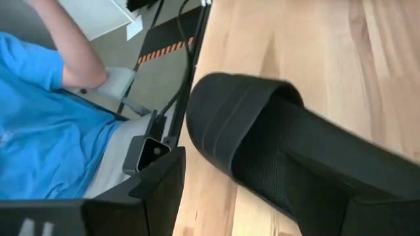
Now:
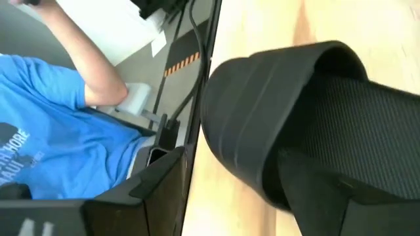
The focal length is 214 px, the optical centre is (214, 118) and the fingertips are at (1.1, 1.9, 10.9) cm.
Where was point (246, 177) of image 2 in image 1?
[220, 164]
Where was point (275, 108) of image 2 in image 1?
[245, 119]
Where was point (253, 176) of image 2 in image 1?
[225, 164]
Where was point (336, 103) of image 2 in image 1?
[283, 119]
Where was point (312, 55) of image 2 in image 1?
[271, 88]
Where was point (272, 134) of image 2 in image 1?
[239, 138]
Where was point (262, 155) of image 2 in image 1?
[232, 151]
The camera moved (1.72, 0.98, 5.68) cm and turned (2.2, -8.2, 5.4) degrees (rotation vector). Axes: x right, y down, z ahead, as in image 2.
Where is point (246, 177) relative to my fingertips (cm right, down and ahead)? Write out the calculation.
Same point in image 1: (220, 164)
Lens distortion: small, but the parallax is too slight for a reliable depth
Depth ≈ 12.6 cm
Right of the camera = (x - centre x) * depth / focal length = (246 - 214) * 12.6 / 214 = 1.9 cm
Down from the camera = (y - centre y) * depth / focal length = (177 - 118) * 12.6 / 214 = 3.5 cm
Offset = (right, down, depth) - fingertips = (1.9, 3.5, 12.6) - (1.1, 1.9, 10.9) = (0.8, 1.6, 1.7) cm
If I closed now, would that point be between the fingertips? no
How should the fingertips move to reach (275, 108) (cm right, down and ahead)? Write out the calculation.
Same point in image 1: (245, 119)
Lens distortion: small
With the camera's turn undone = (245, 119) rotated by (-2.2, 8.2, -5.4) degrees = (277, 123)
Disparity in y = 123 - 108 = 15 px
Pixels from centre = 123 - 118 = 5 px
Depth = (focal length * move down - pixels from centre * move ahead) / disparity = (214 * 0.98 - 5 * 5.68) / 15 = (209.72 - 28.4) / 15 = 181.32 / 15 = 12.1 cm
Right of the camera = (x - centre x) * depth / focal length = (275 - 214) * 12.1 / 214 = 3.4 cm
Down from the camera = (y - centre y) * depth / focal length = (108 - 118) * 12.1 / 214 = -0.6 cm
Offset = (right, down, depth) - fingertips = (3.4, -0.6, 12.1) - (1.1, 1.9, 10.9) = (2.3, -2.5, 1.2) cm
If I closed now, would that point be between the fingertips? no
